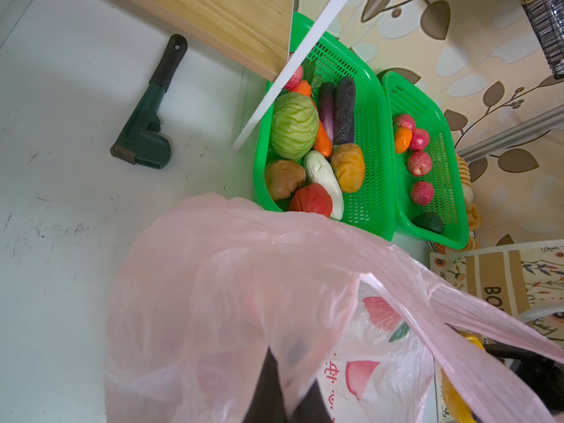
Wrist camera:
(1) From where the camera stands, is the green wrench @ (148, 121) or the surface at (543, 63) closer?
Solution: the green wrench @ (148, 121)
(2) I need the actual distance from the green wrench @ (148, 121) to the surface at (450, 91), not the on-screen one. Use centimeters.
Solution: 69.5 centimeters
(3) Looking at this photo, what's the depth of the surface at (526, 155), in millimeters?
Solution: 675 millimeters
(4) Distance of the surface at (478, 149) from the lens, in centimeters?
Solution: 76.7 centimeters
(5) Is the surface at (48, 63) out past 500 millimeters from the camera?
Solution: no
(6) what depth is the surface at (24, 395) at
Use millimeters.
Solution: 222 millimeters
